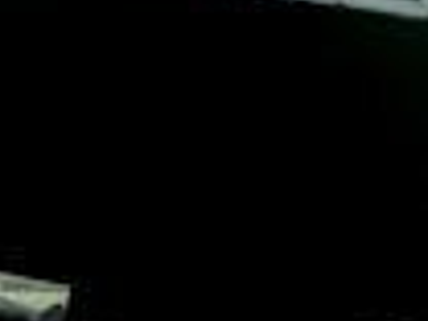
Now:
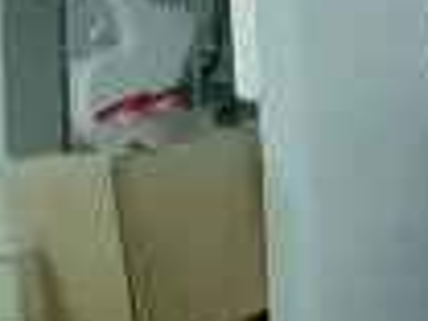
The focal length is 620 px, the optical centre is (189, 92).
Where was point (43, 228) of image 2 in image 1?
out of view
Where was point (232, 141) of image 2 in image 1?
hidden
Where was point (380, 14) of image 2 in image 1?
hidden
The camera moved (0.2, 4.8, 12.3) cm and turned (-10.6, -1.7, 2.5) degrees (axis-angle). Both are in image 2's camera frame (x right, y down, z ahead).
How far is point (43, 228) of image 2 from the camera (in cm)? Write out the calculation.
Match in image 1: out of view, so can't triangulate
Estimated depth: about 98.9 cm
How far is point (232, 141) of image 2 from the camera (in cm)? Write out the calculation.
Match in image 1: hidden, so can't triangulate
Estimated depth: about 88.1 cm
